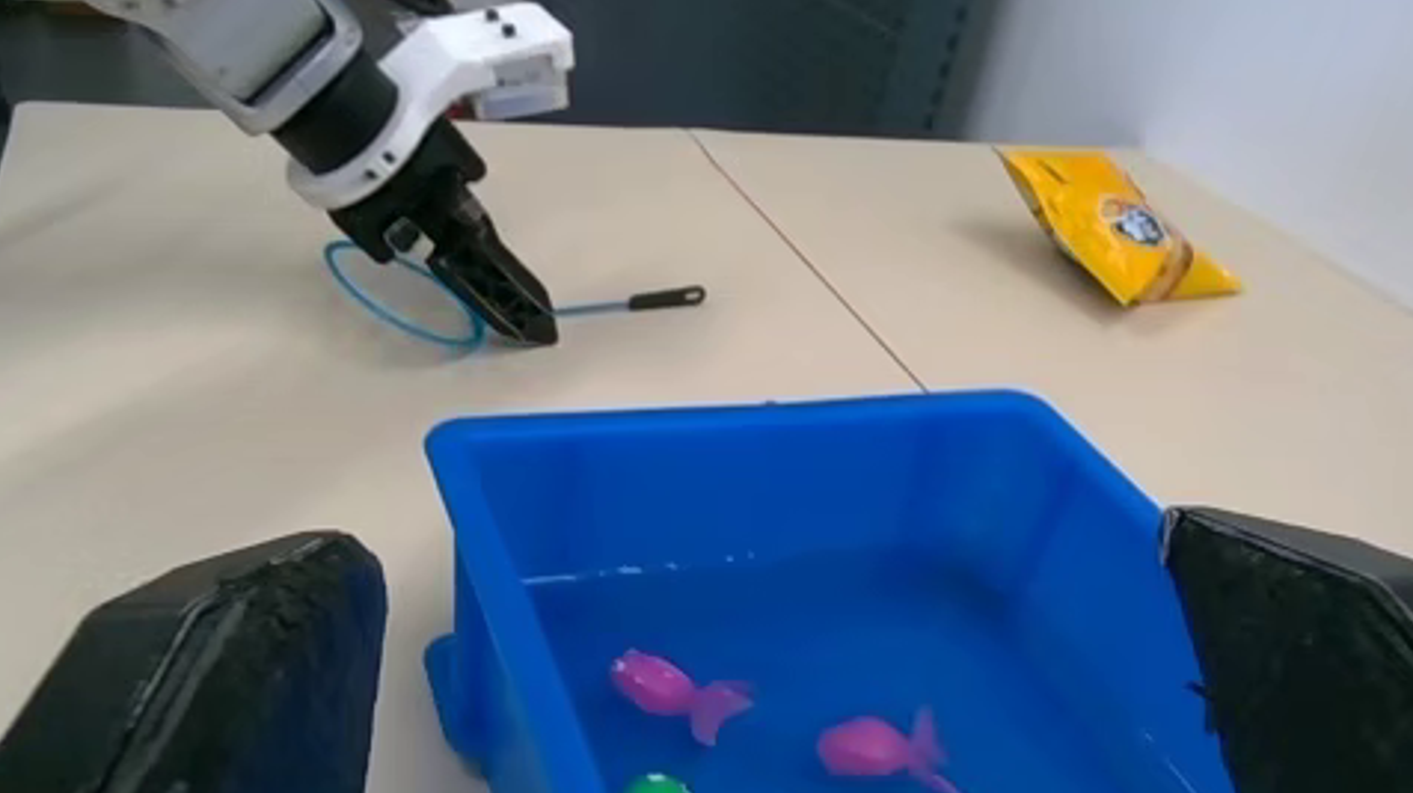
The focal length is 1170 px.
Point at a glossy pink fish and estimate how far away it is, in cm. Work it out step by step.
Location: (648, 684)
Opposite edges: (614, 679), (730, 715)
Span in the image = √((730 - 614)² + (715 - 679)²) = 121 px
Physical span ≈ 3.5 cm
Depth = focal length × physical span / span in the image = 1170 × 3.5 / 121 = 33.8 cm
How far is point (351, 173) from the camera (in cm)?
43.9
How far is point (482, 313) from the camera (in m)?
0.495
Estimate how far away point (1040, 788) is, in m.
0.327
